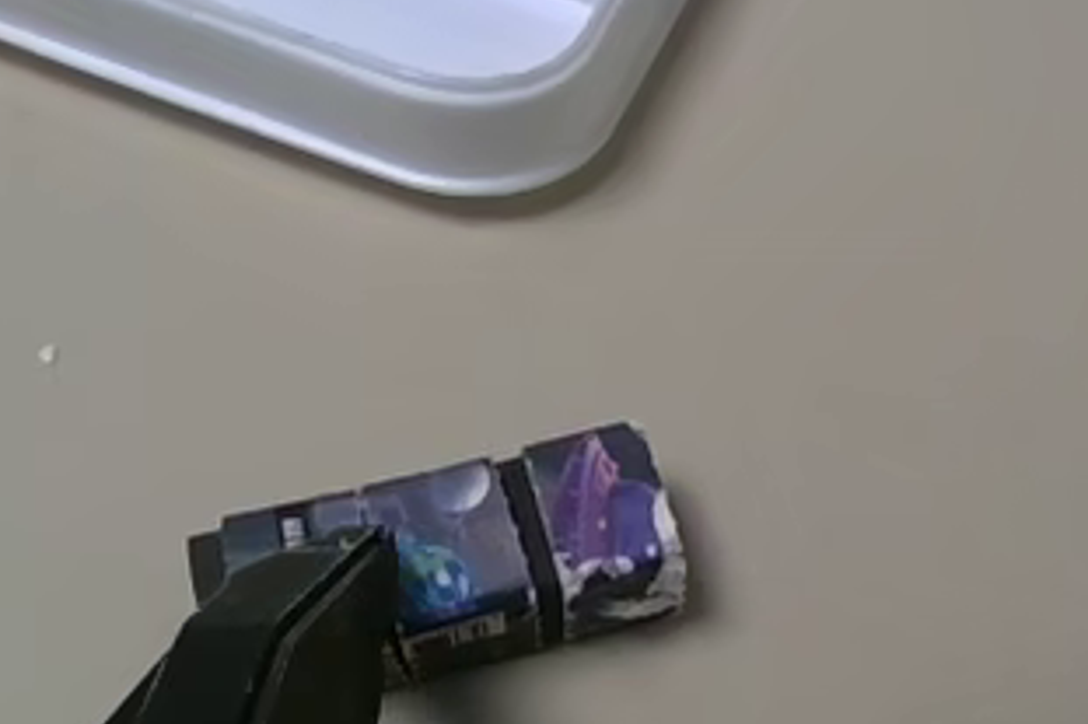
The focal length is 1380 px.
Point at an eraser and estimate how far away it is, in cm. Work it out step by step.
Pixel: (533, 550)
Edges: (416, 475), (462, 665)
Apparent size = √((462 - 416)² + (665 - 475)²) = 195 px
Physical size ≈ 1.8 cm
Distance = focal length × physical size / apparent size = 1380 × 1.8 / 195 = 12.7 cm
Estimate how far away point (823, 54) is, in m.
0.168
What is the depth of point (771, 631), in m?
0.133
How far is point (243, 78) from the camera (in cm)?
15.5
